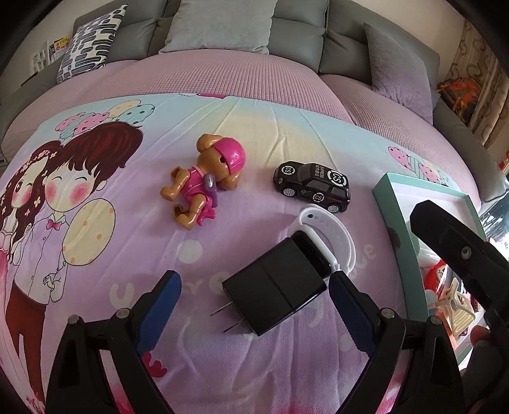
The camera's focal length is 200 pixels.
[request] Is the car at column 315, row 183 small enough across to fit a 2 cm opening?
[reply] no
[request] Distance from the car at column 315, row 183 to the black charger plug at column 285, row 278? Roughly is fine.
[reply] about 8 cm
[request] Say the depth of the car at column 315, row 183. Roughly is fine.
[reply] about 15 cm
